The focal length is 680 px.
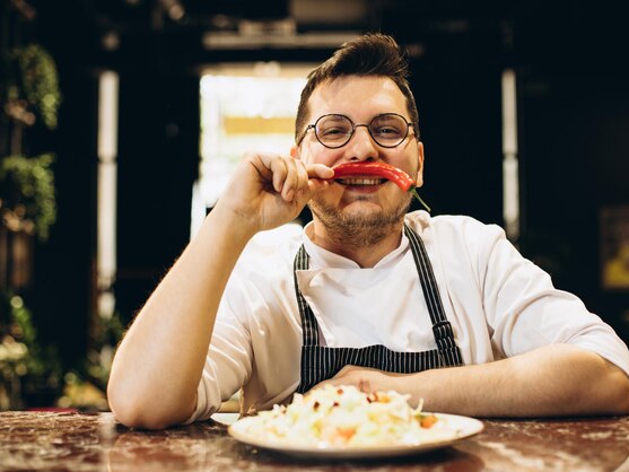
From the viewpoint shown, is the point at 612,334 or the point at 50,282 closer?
the point at 612,334

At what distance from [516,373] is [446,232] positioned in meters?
0.53

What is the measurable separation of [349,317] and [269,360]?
0.71 feet

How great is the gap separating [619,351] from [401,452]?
0.71 metres

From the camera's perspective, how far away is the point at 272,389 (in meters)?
1.64

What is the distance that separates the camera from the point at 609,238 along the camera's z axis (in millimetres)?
6473

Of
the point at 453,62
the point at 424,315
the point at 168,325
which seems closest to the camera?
the point at 168,325

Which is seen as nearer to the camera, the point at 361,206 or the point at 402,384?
the point at 402,384

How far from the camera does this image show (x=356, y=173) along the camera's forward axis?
1.60m

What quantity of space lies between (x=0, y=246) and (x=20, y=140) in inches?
93.0

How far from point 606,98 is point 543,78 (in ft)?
2.10

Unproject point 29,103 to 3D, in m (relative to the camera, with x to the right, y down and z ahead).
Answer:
(-1.85, -0.86, 4.43)

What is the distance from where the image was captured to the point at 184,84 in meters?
6.92

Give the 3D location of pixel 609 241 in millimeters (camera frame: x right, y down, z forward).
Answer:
(2818, 49, 6484)

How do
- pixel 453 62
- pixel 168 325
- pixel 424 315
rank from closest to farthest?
pixel 168 325
pixel 424 315
pixel 453 62

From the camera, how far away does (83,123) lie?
6.90 m

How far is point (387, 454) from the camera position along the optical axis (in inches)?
36.0

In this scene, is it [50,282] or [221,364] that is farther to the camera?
[50,282]

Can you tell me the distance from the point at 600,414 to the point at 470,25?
198 inches

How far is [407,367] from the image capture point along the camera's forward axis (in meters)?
1.53

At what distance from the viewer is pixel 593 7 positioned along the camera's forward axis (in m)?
5.28

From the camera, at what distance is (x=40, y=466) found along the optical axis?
0.96 meters

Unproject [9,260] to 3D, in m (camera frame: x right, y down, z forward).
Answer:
(-1.93, 0.15, 4.30)
